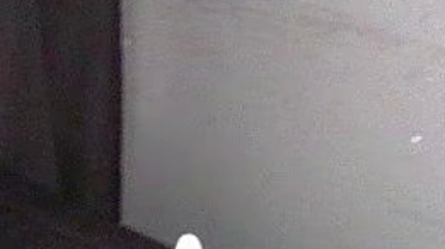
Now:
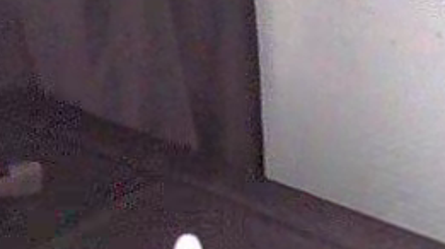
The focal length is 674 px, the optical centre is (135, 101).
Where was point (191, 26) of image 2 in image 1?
[59, 67]
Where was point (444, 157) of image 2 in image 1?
[280, 212]
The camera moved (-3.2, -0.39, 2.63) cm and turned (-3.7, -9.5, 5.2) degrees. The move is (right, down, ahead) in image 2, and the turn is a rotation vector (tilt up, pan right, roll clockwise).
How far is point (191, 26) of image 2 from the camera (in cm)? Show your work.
In image 1: (59, 67)
Lens distortion: small
Without the rotation = (59, 67) rotated by (3.7, 9.5, -5.2) degrees = (166, 25)
Shift in x = 166 - 191 = -25 px
Pixels from centre = 166 - 135 = 31 px
Depth = (focal length * move right - pixels from centre * move ahead) / shift = (674 * (-3.2) - 31 * 2.63) / (-25) = (-2156.8 - 81.53) / (-25) = -2238.33 / (-25) = 89.5 cm
